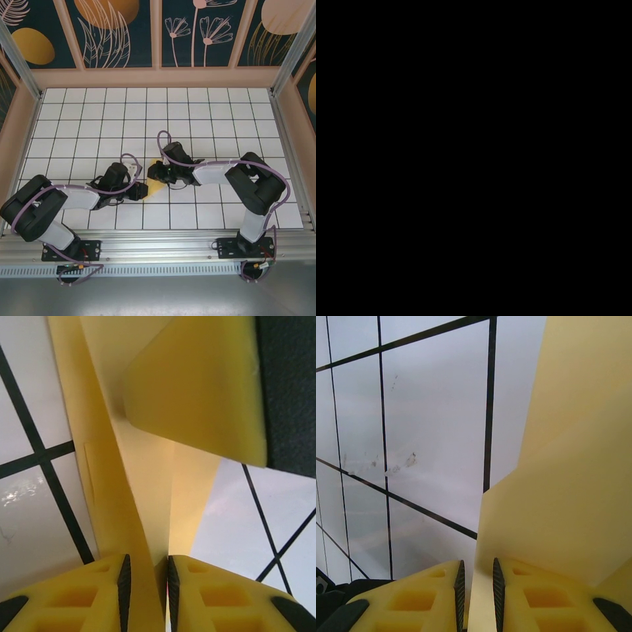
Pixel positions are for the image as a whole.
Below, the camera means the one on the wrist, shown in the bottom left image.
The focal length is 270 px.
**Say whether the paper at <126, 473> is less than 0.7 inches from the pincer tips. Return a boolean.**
false

